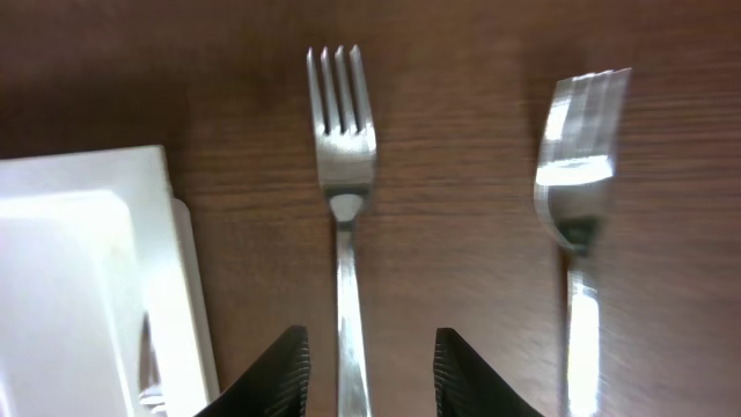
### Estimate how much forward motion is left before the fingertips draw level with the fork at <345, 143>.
8.7 cm

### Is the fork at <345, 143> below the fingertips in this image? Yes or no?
No

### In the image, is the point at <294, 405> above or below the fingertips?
Below

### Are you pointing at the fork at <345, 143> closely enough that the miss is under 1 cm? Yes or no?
No

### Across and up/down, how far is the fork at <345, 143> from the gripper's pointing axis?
1.0 cm left; 2.9 cm up

